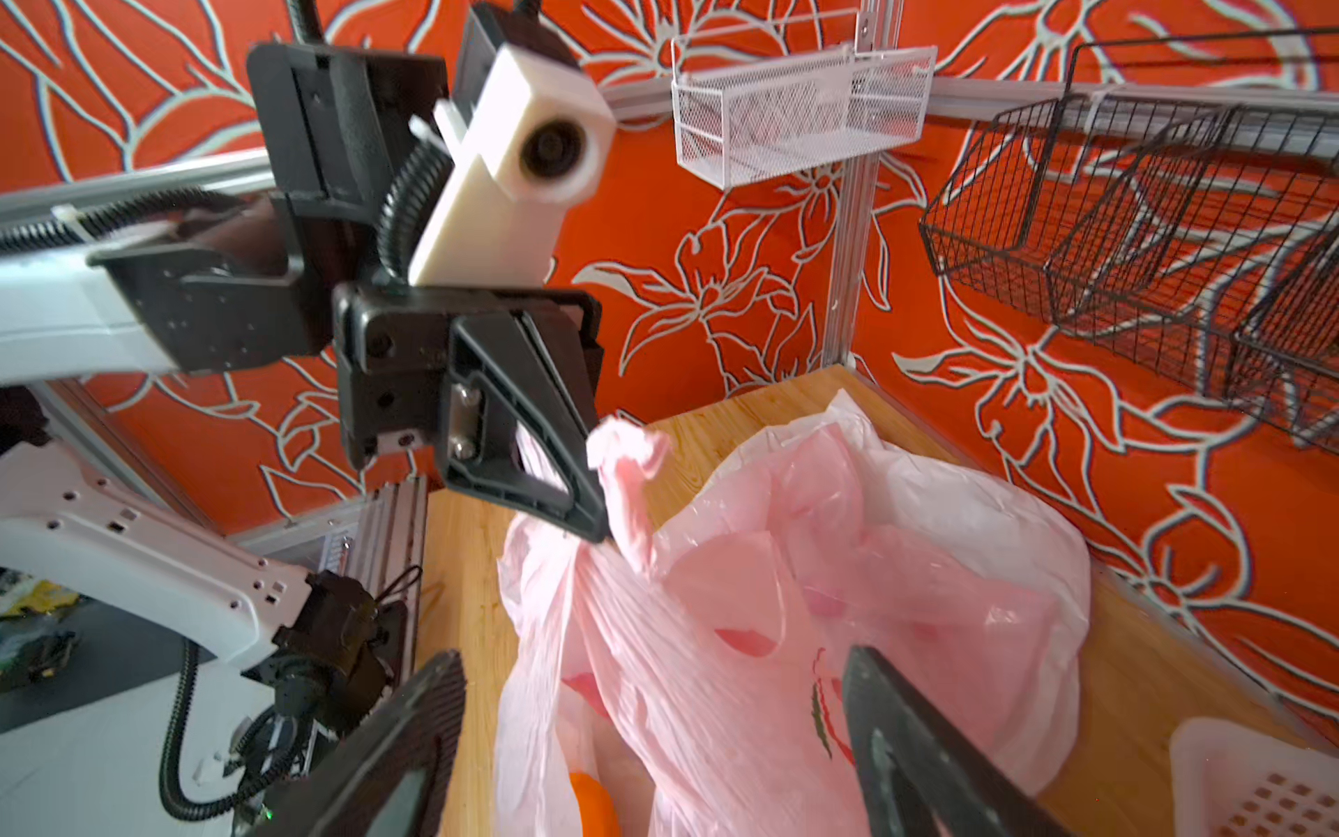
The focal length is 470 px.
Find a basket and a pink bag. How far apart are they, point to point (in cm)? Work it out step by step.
Basket: at (769, 117), depth ≈ 47.7 cm
Pink bag: at (839, 542), depth ≈ 50.0 cm
Gap across the image ≈ 41.7 cm
Depth gap = 50.0 - 47.7 = 2.3 cm
Distance = √(gap across the image² + depth gap²) = √(41.7² + 2.3²) = 41.8 cm
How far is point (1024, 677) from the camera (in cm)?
38.2
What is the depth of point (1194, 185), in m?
0.356
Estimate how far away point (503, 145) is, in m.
0.127
